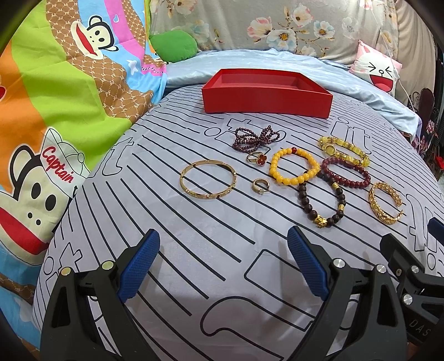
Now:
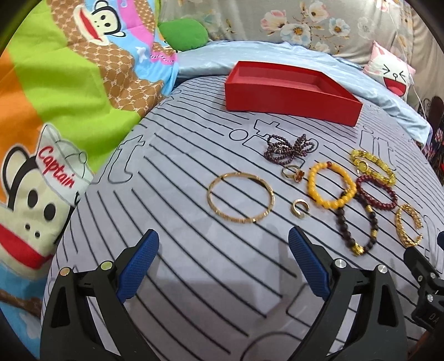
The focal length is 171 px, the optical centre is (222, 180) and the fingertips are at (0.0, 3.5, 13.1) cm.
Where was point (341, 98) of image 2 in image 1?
[311, 92]
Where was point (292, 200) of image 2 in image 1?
[253, 179]
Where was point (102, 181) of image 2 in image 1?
[97, 175]
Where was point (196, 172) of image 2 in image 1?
[173, 162]
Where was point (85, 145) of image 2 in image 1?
[83, 146]
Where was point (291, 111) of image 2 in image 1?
[264, 109]
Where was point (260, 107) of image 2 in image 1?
[235, 108]
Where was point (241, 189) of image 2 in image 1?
[208, 173]
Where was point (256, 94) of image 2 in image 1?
[231, 96]
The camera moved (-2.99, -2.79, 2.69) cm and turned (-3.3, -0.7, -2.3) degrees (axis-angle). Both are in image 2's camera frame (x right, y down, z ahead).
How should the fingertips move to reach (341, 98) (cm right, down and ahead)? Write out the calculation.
Match in image 1: (311, 92)
Lens distortion: too large to triangulate
Depth by eye ~ 20.2 cm
Right of the camera ~ 19.3 cm
Down from the camera ~ -13.2 cm
Offset = (right, down, depth) - fingertips = (19.3, -13.2, 20.2) - (0.0, 3.5, 13.1) = (19.3, -16.7, 7.1) cm
Between the fingers? no
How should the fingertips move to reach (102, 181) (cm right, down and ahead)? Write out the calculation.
Match in image 1: (97, 175)
Lens distortion: too large to triangulate
Depth by eye ~ 17.8 cm
Right of the camera ~ -15.1 cm
Down from the camera ~ 0.1 cm
Offset = (right, down, depth) - fingertips = (-15.1, 0.1, 17.8) - (0.0, 3.5, 13.1) = (-15.1, -3.4, 4.7) cm
Between the fingers? no
